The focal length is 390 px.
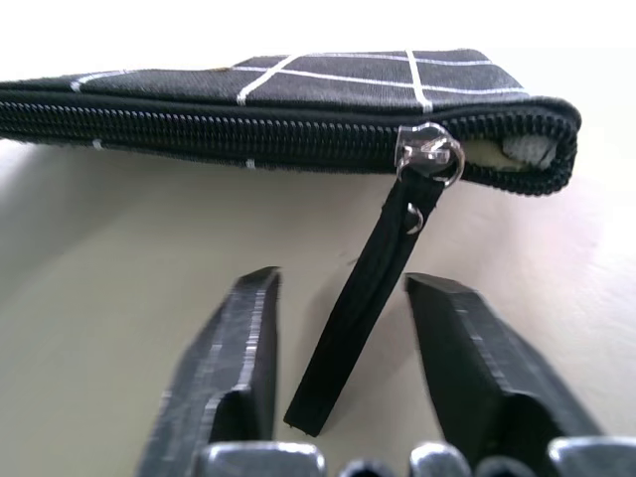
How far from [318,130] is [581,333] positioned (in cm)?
8.9

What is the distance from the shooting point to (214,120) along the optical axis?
0.09 m

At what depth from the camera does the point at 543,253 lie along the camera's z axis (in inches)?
4.53

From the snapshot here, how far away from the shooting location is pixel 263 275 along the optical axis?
8.9 cm

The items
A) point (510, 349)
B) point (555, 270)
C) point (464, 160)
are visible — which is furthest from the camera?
point (555, 270)

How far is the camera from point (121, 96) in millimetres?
97

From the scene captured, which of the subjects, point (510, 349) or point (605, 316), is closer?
point (510, 349)

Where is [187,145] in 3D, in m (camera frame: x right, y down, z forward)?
(-0.031, -0.023, 0.094)

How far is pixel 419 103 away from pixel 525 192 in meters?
0.03

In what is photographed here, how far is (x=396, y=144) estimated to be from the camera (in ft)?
0.28

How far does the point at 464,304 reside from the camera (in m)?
0.07

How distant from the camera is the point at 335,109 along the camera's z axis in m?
0.09

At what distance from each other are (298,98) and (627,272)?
0.10m

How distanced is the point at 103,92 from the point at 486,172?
0.314 ft

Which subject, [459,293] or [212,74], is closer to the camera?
[459,293]

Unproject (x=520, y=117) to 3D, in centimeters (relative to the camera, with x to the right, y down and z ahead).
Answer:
(4.3, -2.5, 8.1)

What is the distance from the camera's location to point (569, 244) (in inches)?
4.54
